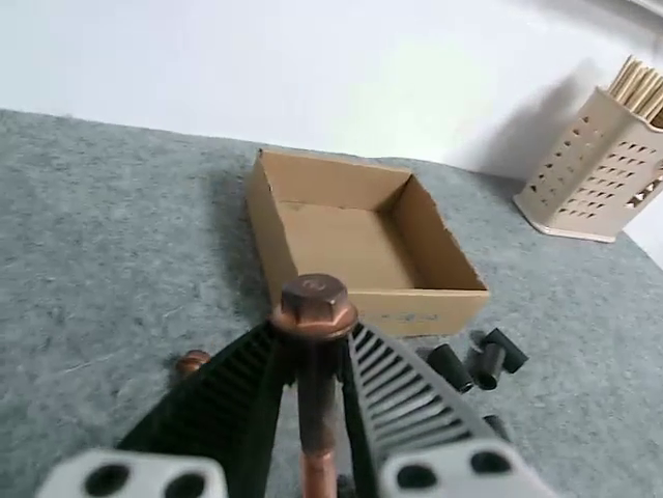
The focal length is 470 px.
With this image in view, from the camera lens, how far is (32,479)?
21.1cm

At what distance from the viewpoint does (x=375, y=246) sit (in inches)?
16.60

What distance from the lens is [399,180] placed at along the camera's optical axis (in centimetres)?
44.0

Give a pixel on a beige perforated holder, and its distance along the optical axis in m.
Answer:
(611, 155), 0.489 m

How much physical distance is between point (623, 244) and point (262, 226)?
509 mm

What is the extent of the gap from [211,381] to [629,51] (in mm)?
640

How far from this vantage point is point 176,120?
43.3 cm

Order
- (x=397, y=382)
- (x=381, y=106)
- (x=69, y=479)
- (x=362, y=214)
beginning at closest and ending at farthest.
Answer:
1. (x=69, y=479)
2. (x=397, y=382)
3. (x=362, y=214)
4. (x=381, y=106)

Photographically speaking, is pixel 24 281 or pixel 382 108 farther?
pixel 382 108

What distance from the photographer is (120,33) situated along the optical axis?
1.205ft

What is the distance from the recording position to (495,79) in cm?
51.7

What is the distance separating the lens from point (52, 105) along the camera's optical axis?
389mm

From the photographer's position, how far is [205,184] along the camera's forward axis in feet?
1.314

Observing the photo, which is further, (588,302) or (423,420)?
(588,302)

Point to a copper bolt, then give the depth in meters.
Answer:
(314, 301), 0.113 meters

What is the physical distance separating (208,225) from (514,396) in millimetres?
268

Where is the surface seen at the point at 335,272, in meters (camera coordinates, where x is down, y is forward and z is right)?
(0.020, 0.378, 0.002)

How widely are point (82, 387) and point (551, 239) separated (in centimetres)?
50.7

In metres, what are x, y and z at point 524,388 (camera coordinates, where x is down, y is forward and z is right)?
(0.109, 0.364, 0.149)
